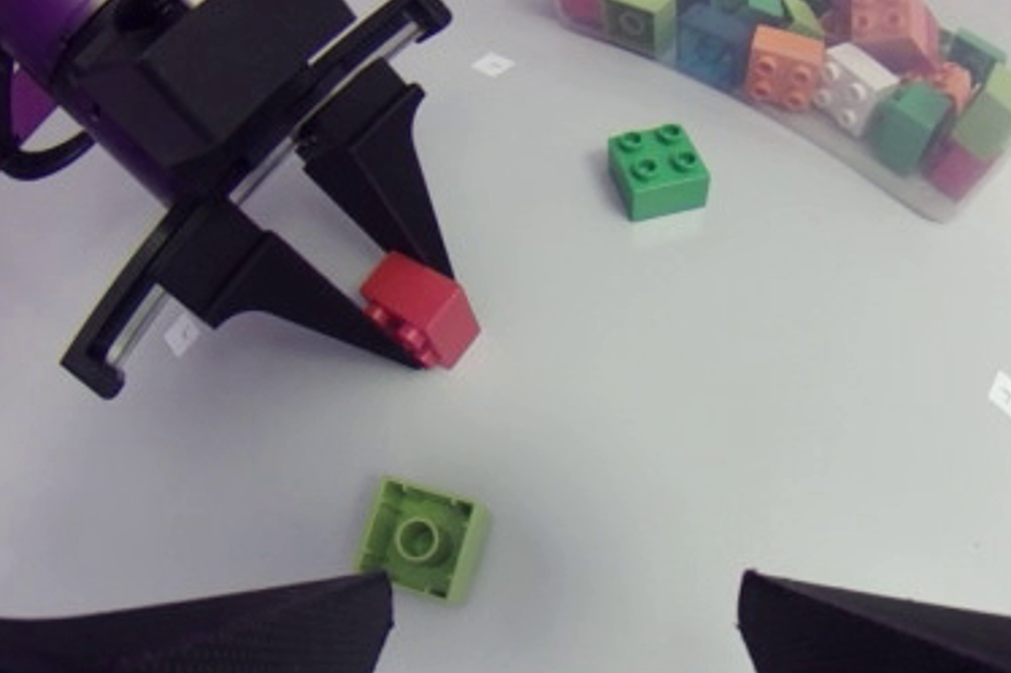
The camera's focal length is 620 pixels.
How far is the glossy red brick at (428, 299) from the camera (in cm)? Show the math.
Real span ≈ 2.5 cm
Edge pixels: (395, 337), (447, 279)
Span in the image = √((447 - 395)² + (337 - 279)²) = 78 px
Depth = focal length · real span / span in the image = 620 · 2.5 / 78 = 19.9 cm
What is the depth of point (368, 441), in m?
0.209
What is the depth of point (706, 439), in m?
0.201
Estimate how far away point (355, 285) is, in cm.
23.1
